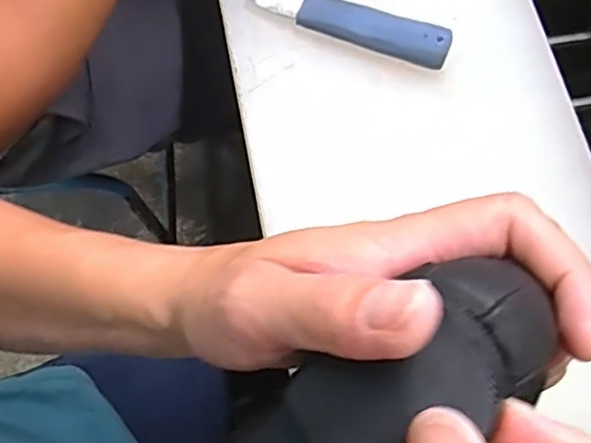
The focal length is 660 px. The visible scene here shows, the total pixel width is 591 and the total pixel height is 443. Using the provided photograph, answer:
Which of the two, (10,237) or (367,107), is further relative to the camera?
(367,107)

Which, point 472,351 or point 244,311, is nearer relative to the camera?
point 472,351

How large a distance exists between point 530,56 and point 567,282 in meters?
0.335

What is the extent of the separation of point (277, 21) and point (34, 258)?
0.937ft

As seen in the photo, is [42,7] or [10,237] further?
[42,7]

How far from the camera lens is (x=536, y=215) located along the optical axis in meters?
0.216

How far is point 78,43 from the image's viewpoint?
1.512 ft

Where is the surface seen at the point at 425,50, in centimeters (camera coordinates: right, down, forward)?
(9.5, -12.4, 48.2)

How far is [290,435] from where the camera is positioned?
8.39 inches

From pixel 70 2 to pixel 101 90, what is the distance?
19.4 centimetres

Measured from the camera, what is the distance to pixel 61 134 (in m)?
0.646

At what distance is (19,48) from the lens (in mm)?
431

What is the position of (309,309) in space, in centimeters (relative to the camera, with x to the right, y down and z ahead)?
(0.4, 2.5, 18.8)

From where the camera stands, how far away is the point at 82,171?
2.263ft

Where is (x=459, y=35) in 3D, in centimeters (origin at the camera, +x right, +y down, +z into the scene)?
(12.5, -14.2, 50.3)

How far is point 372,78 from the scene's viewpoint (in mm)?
489

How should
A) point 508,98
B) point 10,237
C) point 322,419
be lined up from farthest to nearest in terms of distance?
1. point 508,98
2. point 10,237
3. point 322,419

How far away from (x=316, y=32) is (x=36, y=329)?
29.6 cm

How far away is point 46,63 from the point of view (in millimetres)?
444

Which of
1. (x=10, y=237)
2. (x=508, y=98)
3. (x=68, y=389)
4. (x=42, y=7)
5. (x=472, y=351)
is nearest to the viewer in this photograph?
(x=472, y=351)

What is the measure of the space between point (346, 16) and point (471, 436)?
1.246ft

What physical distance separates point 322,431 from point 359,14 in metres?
0.357

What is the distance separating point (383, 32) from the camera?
482 mm
